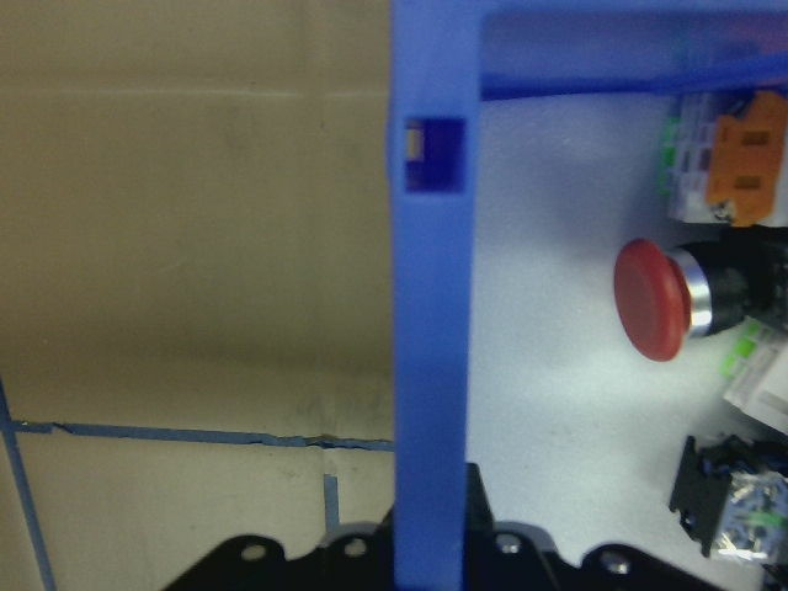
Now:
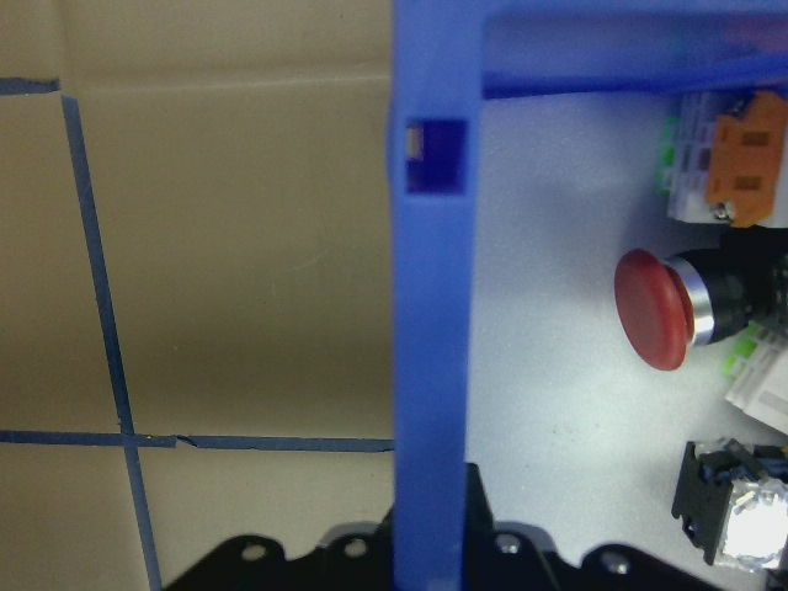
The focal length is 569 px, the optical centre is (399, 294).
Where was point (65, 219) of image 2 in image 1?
out of view
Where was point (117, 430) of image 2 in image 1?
out of view
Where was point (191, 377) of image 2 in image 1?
[63, 370]
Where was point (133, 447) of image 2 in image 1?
[11, 432]
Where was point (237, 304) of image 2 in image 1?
[103, 303]
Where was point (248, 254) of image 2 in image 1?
[111, 255]
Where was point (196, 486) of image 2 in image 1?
[74, 471]
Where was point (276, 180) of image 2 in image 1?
[135, 185]
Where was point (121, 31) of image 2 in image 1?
out of view
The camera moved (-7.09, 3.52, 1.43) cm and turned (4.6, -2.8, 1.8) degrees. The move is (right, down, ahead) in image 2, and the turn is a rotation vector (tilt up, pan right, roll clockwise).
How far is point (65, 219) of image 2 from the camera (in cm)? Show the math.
Same point in image 1: out of view, so can't triangulate
Estimated depth ≈ 36.3 cm
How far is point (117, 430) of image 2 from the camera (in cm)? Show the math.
Same point in image 1: out of view, so can't triangulate
Estimated depth ≈ 40.1 cm
